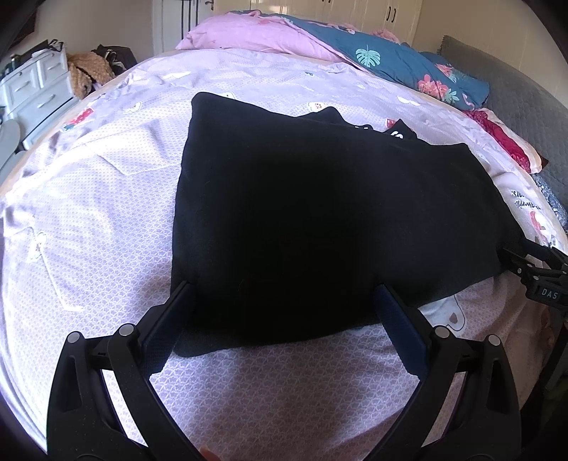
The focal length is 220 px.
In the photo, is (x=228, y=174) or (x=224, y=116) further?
(x=224, y=116)

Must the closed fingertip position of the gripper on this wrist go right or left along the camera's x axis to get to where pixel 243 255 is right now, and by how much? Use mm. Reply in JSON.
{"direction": "left", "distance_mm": 22}

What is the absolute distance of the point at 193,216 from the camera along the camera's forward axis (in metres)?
0.126

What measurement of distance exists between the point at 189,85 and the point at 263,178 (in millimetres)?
336

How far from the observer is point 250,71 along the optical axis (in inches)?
15.12

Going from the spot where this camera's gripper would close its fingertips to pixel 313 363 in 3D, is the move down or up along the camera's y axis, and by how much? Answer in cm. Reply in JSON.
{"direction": "down", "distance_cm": 3.6}

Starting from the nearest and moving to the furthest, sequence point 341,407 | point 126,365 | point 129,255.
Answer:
point 126,365 < point 341,407 < point 129,255

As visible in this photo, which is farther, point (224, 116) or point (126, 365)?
point (224, 116)

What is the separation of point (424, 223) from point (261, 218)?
0.128 m

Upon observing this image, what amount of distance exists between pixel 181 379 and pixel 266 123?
194 millimetres

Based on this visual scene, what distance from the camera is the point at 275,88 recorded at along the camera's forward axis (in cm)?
33.3

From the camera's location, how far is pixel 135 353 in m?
0.054

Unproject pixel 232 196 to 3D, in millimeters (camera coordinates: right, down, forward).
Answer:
(-32, -18, 134)

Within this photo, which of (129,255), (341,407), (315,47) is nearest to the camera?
(341,407)

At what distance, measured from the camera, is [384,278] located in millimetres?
121

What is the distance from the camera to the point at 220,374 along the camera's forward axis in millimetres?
87

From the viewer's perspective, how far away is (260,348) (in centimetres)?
10.0

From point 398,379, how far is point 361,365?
2.6cm

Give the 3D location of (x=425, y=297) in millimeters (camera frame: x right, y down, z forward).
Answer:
(95, 48, 119)

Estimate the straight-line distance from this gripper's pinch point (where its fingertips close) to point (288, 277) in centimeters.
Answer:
1.8

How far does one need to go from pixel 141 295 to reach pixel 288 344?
0.293 ft

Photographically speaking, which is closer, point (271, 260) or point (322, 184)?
point (271, 260)

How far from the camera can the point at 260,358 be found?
9.6 cm

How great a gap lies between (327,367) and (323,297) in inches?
1.54

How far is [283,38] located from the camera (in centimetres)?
74.0

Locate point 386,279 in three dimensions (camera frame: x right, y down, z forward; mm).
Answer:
(63, 33, 121)

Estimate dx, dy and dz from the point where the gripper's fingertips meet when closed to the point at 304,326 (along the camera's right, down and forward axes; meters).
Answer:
(0.011, 0.017, -0.025)
